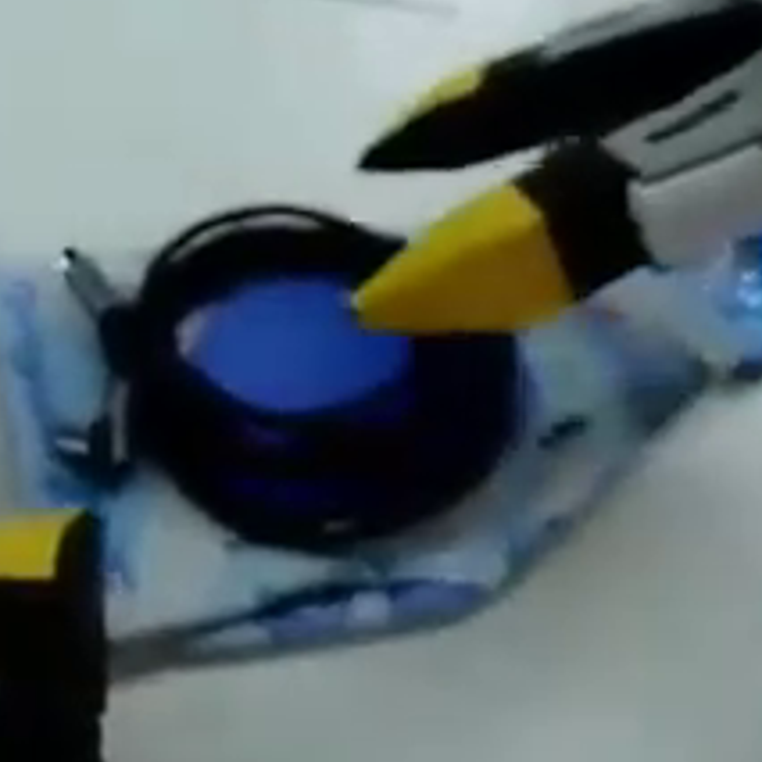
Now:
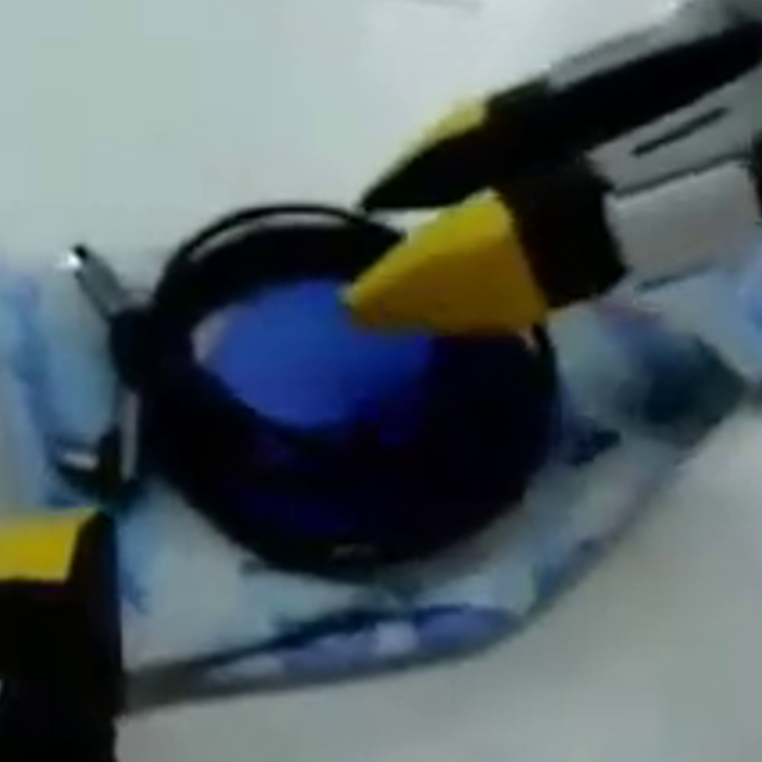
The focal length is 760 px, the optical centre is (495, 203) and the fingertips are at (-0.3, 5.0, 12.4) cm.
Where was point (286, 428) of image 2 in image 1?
[266, 414]
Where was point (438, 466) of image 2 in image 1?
[409, 447]
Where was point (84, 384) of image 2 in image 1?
[76, 376]
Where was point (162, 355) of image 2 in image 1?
[151, 349]
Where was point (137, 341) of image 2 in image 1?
[125, 336]
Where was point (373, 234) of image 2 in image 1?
[352, 235]
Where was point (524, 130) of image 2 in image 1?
[517, 98]
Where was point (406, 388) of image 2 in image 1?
[383, 378]
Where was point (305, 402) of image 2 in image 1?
[285, 391]
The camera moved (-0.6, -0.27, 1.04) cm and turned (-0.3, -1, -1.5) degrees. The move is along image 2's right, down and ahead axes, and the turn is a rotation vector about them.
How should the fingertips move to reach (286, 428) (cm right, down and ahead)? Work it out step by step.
Match in image 1: (266, 414)
Lens distortion: large, but it has little effect on this depth
Without the rotation = (266, 414) rotated by (0.3, 1, 1.5) degrees = (275, 403)
Disparity in y = 403 − 428 = -25 px
Pixels from centre = 403 − 203 = 200 px
Depth = (focal length × move down − pixels from centre × move ahead) ÷ disparity = (760 × (-0.27) − 200 × 1.04) ÷ (-25) = (-205.2 − 208) ÷ (-25) = -413.2 ÷ (-25) = 16.5 cm
Right of the camera ≈ -4.8 cm
Down from the camera ≈ 5.2 cm
Offset = (right, down, depth) − fingertips = (-4.8, 5.2, 16.5) − (-0.3, 5.0, 12.4) = (-4.5, 0.2, 4.1) cm
Between the fingers? no
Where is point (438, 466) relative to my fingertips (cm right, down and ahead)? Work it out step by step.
Match in image 1: (409, 447)
Lens distortion: small
Without the rotation = (409, 447) rotated by (0.3, 1, 1.5) degrees = (416, 440)
Disparity in y = 440 − 466 = -26 px
Pixels from centre = 440 − 203 = 237 px
Depth = (focal length × move down − pixels from centre × move ahead) ÷ disparity = (760 × (-0.27) − 237 × 1.04) ÷ (-26) = (-205.2 − 246.48) ÷ (-26) = -451.68 ÷ (-26) = 17.4 cm
Right of the camera ≈ -1.4 cm
Down from the camera ≈ 6.3 cm
Offset = (right, down, depth) − fingertips = (-1.4, 6.3, 17.4) − (-0.3, 5.0, 12.4) = (-1.1, 1.3, 5.0) cm
Between the fingers? no
